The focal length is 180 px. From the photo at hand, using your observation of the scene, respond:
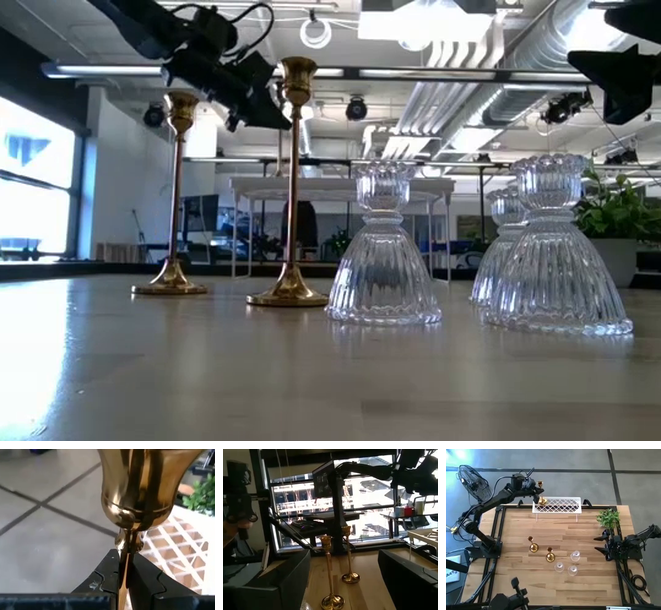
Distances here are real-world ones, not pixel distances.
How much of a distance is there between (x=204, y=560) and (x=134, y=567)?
238mm

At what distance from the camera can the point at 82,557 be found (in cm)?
151.9

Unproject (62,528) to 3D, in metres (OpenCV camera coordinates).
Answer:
(-0.447, -0.008, 1.762)

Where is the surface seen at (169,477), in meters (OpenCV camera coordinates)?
(0.024, -0.020, 0.068)

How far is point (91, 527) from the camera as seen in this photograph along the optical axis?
179.6 centimetres

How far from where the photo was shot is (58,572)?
1.395 m

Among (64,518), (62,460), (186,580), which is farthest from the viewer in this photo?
(62,460)

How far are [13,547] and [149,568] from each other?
171.4 centimetres

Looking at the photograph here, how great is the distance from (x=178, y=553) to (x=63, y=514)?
68.99 inches

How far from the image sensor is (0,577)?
1345 mm

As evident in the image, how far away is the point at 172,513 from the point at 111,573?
31.8 centimetres

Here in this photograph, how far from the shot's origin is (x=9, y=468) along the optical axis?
2.620m

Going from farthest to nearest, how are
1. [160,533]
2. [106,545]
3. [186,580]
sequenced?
[106,545] > [160,533] > [186,580]

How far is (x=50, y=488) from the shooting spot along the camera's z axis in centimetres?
229.9

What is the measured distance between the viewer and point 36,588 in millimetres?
1291

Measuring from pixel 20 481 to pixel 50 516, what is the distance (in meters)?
0.923

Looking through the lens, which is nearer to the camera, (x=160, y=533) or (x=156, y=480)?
(x=156, y=480)

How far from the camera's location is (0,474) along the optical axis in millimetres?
2499

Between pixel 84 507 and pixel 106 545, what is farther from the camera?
pixel 84 507

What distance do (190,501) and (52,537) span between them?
4.563 feet

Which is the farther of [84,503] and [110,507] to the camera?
[84,503]

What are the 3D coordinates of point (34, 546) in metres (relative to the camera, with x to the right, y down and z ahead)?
(-0.661, 0.154, 1.574)

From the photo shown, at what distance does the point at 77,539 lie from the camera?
5.465ft
